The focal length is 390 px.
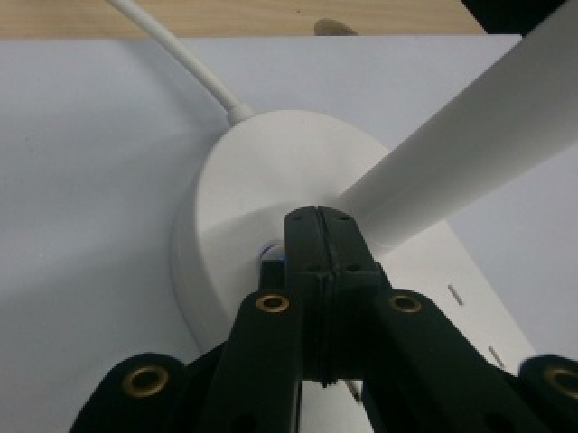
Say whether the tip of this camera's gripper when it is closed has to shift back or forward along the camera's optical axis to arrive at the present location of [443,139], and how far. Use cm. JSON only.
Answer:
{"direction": "back", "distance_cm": 2.8}

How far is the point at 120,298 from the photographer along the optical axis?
0.375 ft

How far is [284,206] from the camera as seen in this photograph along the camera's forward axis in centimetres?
11.9

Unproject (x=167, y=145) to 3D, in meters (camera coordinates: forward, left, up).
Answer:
(0.146, 0.046, 0.027)

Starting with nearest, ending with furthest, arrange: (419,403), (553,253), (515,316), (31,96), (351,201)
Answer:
(419,403)
(351,201)
(31,96)
(515,316)
(553,253)

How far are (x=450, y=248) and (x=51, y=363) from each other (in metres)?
0.134

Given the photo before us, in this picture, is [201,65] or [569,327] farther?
[569,327]

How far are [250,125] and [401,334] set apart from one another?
88 mm

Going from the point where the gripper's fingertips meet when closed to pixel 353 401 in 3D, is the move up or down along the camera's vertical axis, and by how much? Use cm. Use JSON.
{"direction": "down", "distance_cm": 3.4}

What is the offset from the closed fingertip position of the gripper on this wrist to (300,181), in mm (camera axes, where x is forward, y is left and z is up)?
(13, 3, 19)

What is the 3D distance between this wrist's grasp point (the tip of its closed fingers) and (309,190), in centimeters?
2.1

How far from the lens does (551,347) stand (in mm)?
202

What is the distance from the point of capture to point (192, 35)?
21.1 centimetres

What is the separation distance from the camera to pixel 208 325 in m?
0.108

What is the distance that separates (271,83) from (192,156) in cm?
6.6

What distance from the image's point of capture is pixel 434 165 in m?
0.089

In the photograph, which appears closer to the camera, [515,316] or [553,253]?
[515,316]

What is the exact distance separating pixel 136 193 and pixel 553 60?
0.117 metres

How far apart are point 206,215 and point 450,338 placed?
0.225 feet

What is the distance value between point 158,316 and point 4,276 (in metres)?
0.042

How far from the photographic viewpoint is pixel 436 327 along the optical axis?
0.064 meters

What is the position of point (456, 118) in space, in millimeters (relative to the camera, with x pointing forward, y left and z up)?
(83, -35, 21)

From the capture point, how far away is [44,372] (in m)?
0.098

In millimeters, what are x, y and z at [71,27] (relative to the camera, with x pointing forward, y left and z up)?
(173, 99, 85)

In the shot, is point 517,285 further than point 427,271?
Yes

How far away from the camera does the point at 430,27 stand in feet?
1.191

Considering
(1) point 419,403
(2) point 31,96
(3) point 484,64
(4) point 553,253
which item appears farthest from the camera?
(3) point 484,64
